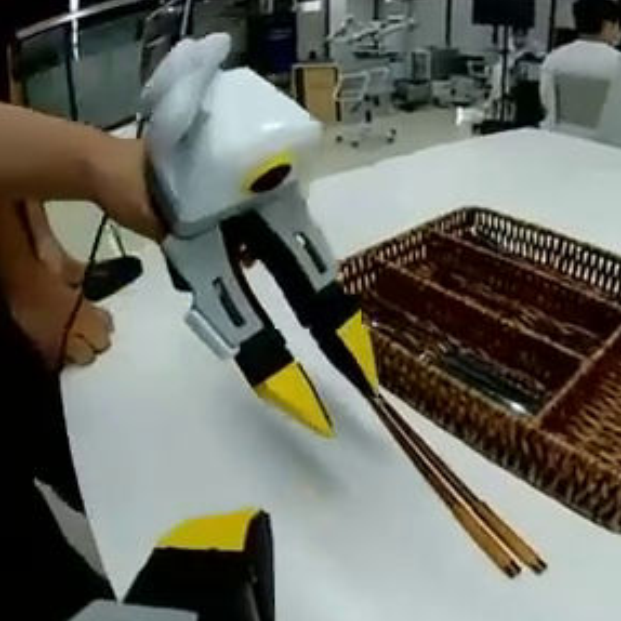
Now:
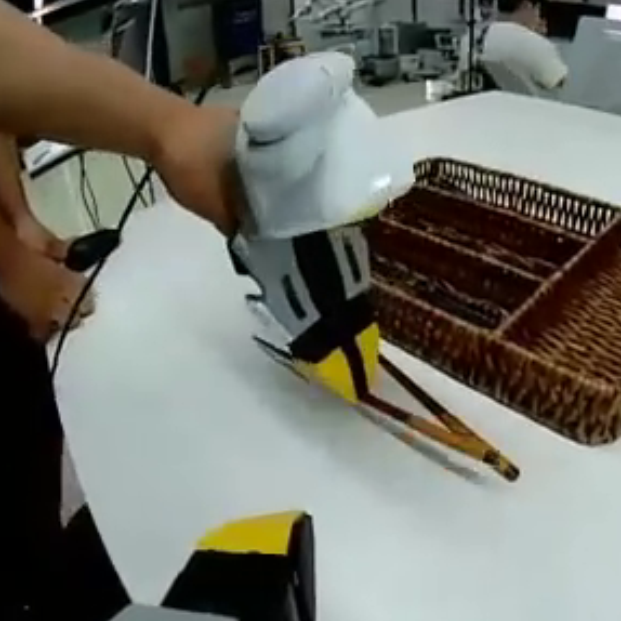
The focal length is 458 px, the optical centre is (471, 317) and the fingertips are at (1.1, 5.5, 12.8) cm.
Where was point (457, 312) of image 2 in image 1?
[492, 388]
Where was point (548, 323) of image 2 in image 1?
[585, 400]
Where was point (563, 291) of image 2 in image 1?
[602, 366]
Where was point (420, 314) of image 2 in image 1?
[455, 392]
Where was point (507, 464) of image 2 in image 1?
[536, 558]
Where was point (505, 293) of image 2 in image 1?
[541, 365]
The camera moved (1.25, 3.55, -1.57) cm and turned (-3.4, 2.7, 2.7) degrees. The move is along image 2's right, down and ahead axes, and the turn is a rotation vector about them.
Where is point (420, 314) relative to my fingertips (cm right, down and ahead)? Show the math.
Match in image 1: (455, 392)
Lens distortion: small
With the camera's turn undone = (455, 392) rotated by (3.4, -2.7, -2.7) degrees = (436, 366)
Disparity in y = 366 − 314 = 52 px
Pixels from centre = 366 − 317 = 49 px
Depth = (focal length × move down − pixels from centre × move ahead) ÷ disparity = (458 × 3.55 − 49 × (-1.57)) ÷ 52 = (1625.9 − (-76.93)) ÷ 52 = 1702.83 ÷ 52 = 32.7 cm
Right of the camera = (x − centre x) × depth ÷ focal length = (420 − 471) × 32.7 ÷ 458 = -3.6 cm
Down from the camera = (y − centre y) × depth ÷ focal length = (314 − 317) × 32.7 ÷ 458 = -0.2 cm
Offset = (right, down, depth) − fingertips = (-3.6, -0.2, 32.7) − (1.1, 5.5, 12.8) = (-4.7, -5.7, 19.9) cm
Would the fingertips close on that exact spot? no
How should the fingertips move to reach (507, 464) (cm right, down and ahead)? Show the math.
Match in image 1: (536, 558)
Lens distortion: too large to triangulate
Depth by eye ≈ 26.7 cm
Right of the camera ≈ 2.2 cm
Down from the camera ≈ 8.9 cm
Offset = (right, down, depth) − fingertips = (2.2, 8.9, 26.7) − (1.1, 5.5, 12.8) = (1.1, 3.4, 13.9) cm
Would the fingertips close on that exact spot? no
